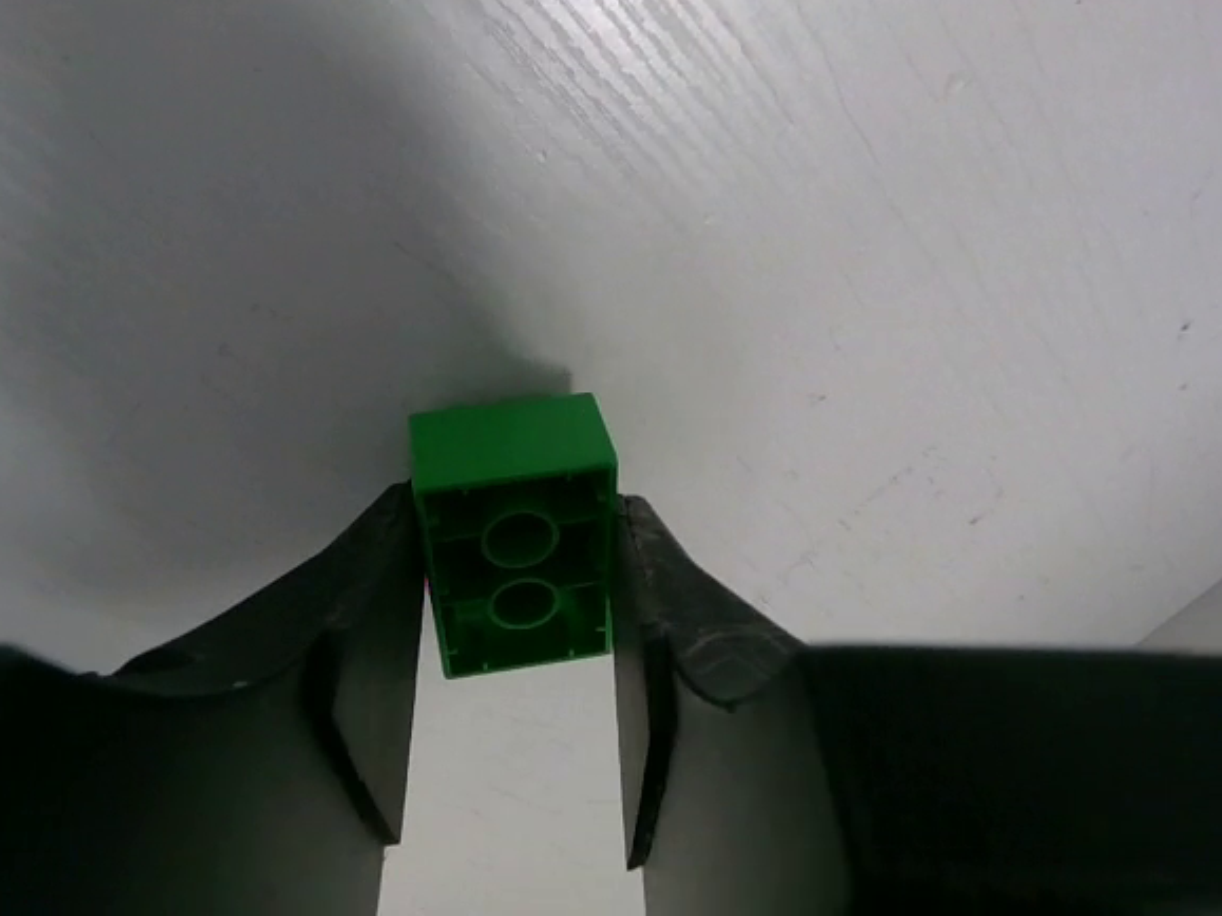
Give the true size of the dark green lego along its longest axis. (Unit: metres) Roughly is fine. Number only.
0.05

